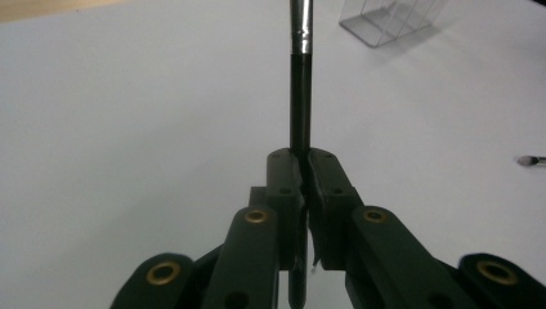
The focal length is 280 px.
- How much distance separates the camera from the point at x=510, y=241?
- 193 mm
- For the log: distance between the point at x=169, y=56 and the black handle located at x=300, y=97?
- 209 mm
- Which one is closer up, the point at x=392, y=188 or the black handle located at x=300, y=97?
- the black handle located at x=300, y=97
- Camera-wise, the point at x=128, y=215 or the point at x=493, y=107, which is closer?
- the point at x=128, y=215
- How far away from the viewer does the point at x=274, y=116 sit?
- 229 mm
